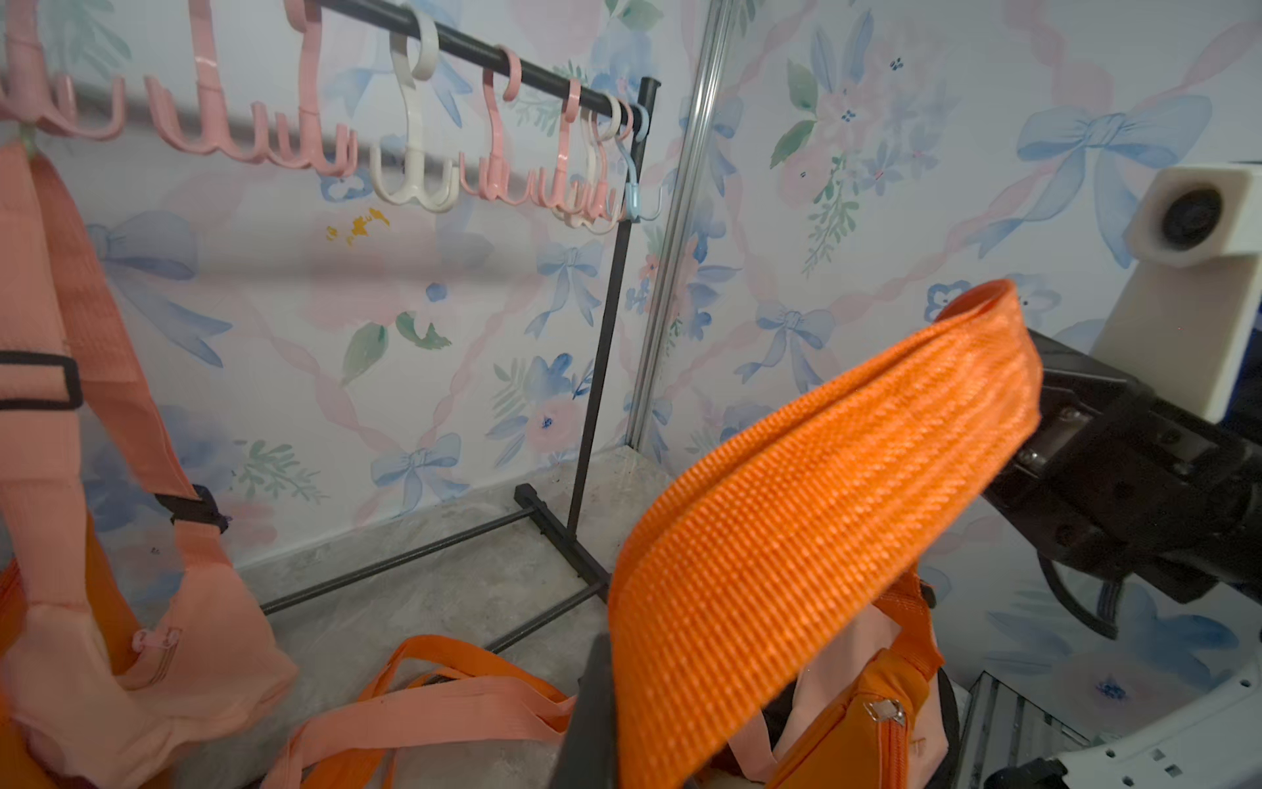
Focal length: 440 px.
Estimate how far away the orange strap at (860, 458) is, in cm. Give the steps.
Real size: about 9.7 cm
Opposite edges: (616, 692), (1019, 306)
Size in pixels = sqrt((1019 - 616)^2 + (692 - 306)^2) = 558 px
Distance = focal length * real size / size in pixels = 440 * 9.7 / 558 = 7.6 cm
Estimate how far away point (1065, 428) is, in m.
0.181
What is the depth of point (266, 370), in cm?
52.8
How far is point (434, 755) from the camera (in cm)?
42.9
